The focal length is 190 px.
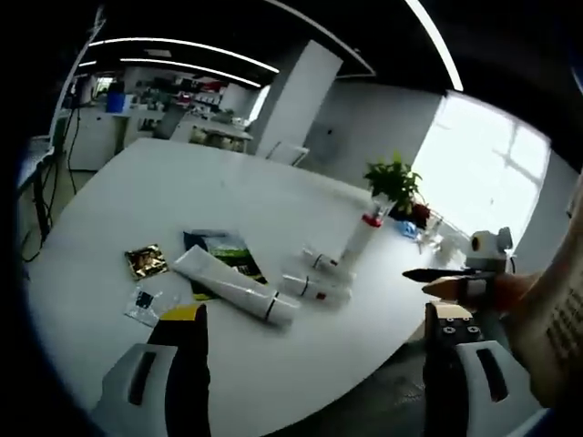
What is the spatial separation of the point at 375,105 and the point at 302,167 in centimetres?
187.1

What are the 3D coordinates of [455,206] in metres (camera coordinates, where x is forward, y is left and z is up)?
(1.854, -1.757, 0.210)

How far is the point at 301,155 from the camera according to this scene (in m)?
1.547

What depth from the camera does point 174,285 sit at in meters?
0.200

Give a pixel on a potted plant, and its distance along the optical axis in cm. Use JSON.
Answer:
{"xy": [393, 182], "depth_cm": 101.9}

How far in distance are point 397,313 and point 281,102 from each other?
2.865m

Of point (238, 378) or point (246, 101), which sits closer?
point (238, 378)

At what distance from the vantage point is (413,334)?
0.959ft

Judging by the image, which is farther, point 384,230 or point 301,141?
point 301,141

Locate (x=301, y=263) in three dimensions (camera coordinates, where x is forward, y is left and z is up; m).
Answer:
(0.375, 0.017, -0.079)

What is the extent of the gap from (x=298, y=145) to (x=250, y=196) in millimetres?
2692

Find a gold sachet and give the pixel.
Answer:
(146, 261)

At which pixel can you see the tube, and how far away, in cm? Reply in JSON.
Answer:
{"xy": [232, 284], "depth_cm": 22.9}

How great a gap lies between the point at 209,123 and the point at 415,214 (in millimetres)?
2767

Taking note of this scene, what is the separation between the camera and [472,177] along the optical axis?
65.26 inches

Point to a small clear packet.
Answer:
(146, 303)

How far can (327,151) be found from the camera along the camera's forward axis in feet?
10.863

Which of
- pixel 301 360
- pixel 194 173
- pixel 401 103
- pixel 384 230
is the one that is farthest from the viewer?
pixel 401 103

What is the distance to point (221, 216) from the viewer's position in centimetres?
39.8

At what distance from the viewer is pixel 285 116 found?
254.5cm

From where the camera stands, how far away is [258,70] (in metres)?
4.184
